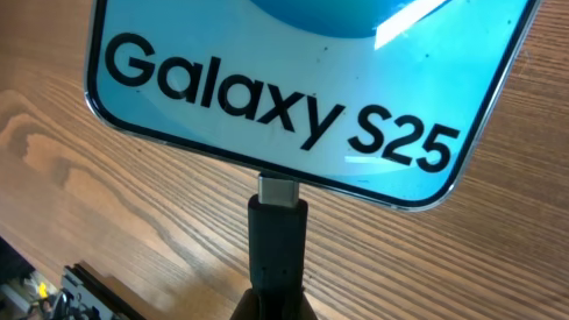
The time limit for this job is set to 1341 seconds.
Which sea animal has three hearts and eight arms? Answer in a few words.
An octopus
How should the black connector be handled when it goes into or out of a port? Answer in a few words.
Keep it straight, don't force it
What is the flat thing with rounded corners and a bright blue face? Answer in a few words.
A smartphone
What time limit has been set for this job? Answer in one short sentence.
The time limit is 1341 seconds.
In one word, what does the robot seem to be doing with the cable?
Plugging
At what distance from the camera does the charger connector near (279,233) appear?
3.2 inches
